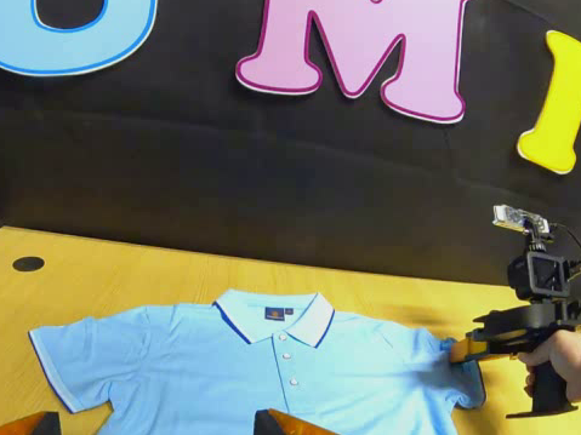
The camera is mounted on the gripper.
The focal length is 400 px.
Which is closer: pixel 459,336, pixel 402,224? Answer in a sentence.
It's pixel 459,336.
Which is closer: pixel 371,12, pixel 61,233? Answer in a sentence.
It's pixel 371,12.
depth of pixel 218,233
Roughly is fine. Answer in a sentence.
That's 62 centimetres.
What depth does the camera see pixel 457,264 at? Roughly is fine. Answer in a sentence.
I'd say 69 centimetres.
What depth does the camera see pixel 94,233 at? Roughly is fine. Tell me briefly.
61 centimetres, roughly.
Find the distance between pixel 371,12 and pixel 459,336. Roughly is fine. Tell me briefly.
53 centimetres
